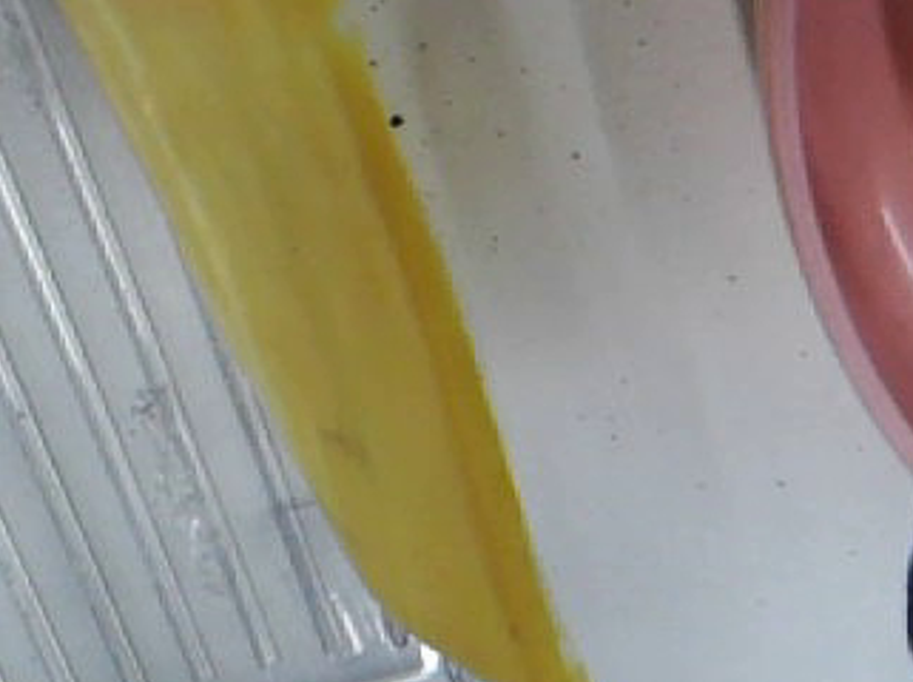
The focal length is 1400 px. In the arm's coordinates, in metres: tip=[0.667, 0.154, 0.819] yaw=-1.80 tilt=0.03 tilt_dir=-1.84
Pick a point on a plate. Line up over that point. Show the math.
Plate: at (863, 257)
Going straight down, the gripper lands at: (391, 404)
Gap right in the image ≈ 0.065 m
Gap up in the image ≈ -0.006 m (as if seen from straight overhead; perspective puts the point's pixel above the landing spot)
Image right, in the arm's axes = (cos(yaw), sin(yaw)) = (cos(-1.80), sin(-1.80)) = (-0.227, -0.974)
Image up, in the arm's axes = (-sin(yaw), cos(yaw)) = (0.974, -0.227)
Move = gap right × image right + gap up × image up = 0.065 × (-0.227, -0.974) + (-0.006) × (0.974, -0.227) = (-0.021, -0.062) m
Goal = tip + move = (0.667, 0.154) + (-0.021, -0.062) = (0.646, 0.092) m
Length of the move = √((-0.021)² + (-0.062)²) = 0.065 m
Lined up already (within 0.02 m)? 0.065 ≥ 0.02, so no
